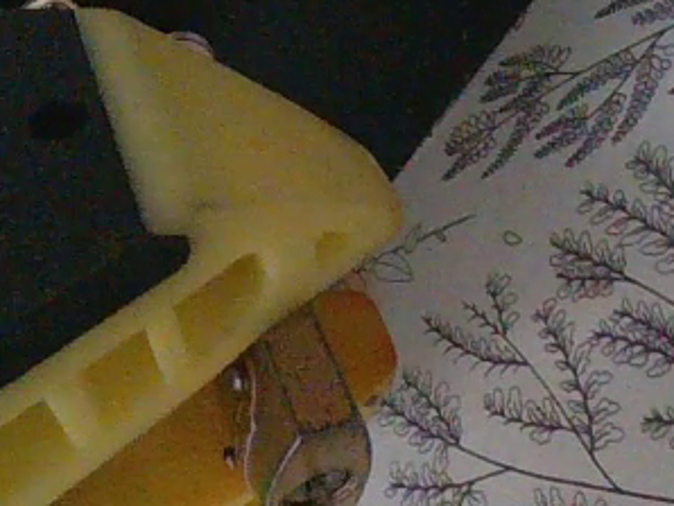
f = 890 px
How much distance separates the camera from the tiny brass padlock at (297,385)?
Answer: about 9.5 centimeters
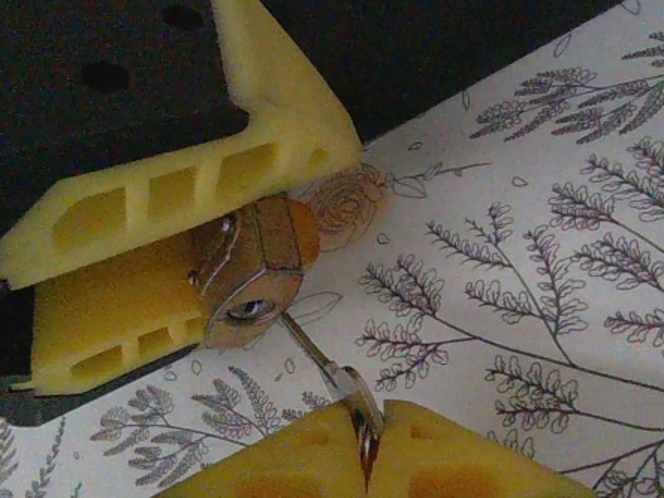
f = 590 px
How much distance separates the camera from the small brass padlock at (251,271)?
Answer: about 9.6 centimeters
